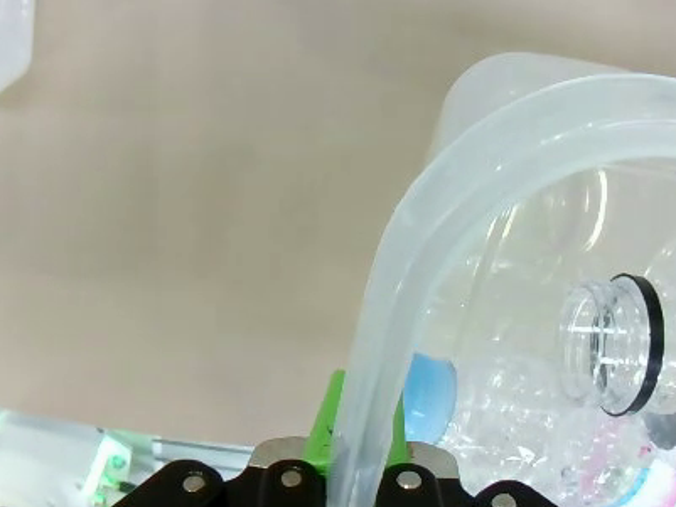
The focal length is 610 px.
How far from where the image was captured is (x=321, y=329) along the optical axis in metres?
0.42

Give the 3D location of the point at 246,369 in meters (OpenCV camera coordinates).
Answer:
(-0.066, 0.085, 0.437)

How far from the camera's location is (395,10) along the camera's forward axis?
332 millimetres

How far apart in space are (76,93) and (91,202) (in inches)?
2.93

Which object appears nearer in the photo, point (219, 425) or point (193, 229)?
point (193, 229)

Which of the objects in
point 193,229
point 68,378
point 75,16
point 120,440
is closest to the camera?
point 75,16

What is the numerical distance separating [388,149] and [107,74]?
18.0cm

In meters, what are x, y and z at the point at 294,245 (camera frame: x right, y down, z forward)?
(-0.028, -0.005, 0.394)

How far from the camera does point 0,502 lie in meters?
0.48

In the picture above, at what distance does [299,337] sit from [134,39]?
0.23 m

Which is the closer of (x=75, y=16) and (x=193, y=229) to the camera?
(x=75, y=16)

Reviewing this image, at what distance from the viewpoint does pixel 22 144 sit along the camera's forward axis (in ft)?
1.21

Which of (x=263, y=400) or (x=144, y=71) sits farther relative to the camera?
(x=263, y=400)

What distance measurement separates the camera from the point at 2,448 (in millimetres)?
553

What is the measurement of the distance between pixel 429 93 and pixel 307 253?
5.04 inches

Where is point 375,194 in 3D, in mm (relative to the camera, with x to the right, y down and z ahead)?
(23, -37, 379)

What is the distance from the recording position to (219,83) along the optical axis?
1.152 ft

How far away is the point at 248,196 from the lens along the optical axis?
15.00 inches

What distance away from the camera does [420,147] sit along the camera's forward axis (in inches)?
14.39

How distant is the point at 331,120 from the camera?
0.36m

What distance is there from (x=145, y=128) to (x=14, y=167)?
4.06 inches

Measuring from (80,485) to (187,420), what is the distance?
0.22 meters

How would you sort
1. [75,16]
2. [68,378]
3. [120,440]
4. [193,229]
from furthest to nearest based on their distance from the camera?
[120,440]
[68,378]
[193,229]
[75,16]
